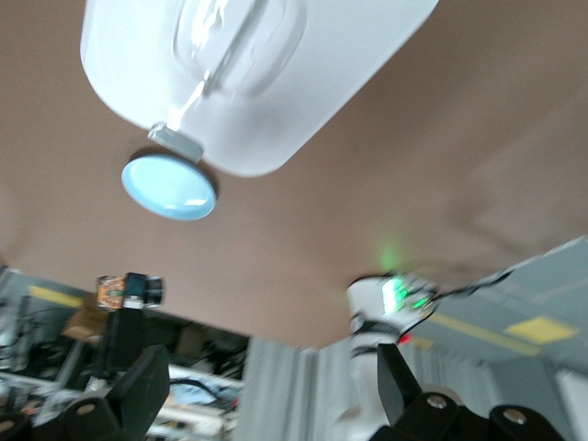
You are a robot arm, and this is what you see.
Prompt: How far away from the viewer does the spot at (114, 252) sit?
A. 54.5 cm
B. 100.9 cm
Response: B

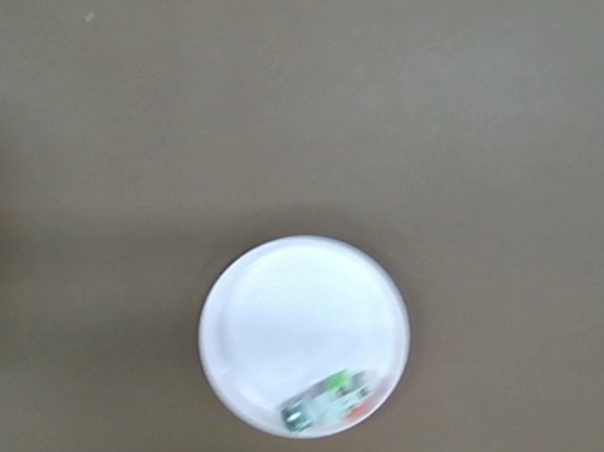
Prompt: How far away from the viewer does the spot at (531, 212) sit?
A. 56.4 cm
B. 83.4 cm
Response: A

